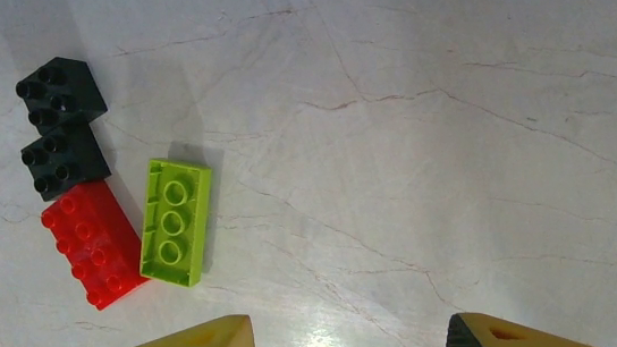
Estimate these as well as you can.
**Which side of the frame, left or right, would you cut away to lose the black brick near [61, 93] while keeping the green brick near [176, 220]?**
left

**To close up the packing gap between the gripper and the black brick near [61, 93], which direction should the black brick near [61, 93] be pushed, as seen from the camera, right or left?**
right

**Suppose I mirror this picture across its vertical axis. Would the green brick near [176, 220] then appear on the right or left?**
right

